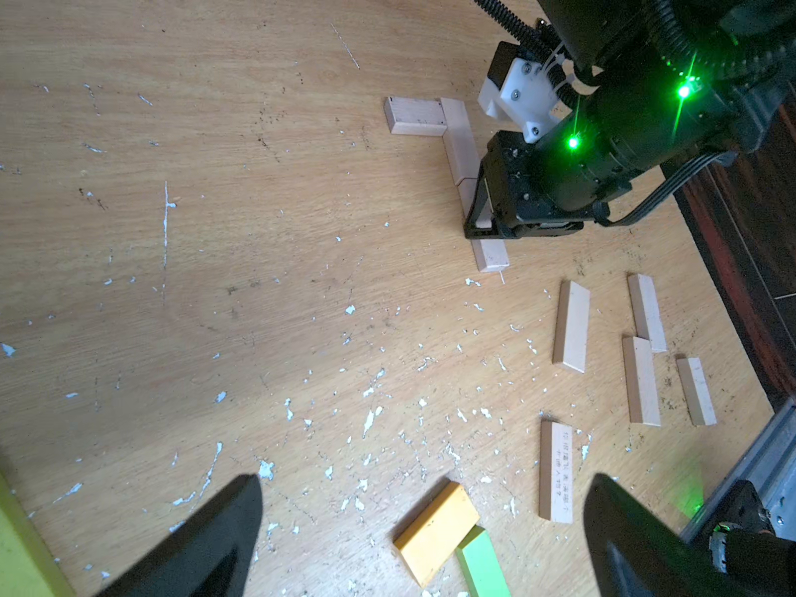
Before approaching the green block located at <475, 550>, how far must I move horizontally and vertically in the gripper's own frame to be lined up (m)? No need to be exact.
0.04 meters to the right, 0.18 meters down.
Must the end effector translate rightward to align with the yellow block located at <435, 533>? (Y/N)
Y.
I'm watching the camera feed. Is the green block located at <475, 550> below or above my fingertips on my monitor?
Below.
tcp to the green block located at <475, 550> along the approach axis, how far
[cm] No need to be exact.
~8 centimeters.
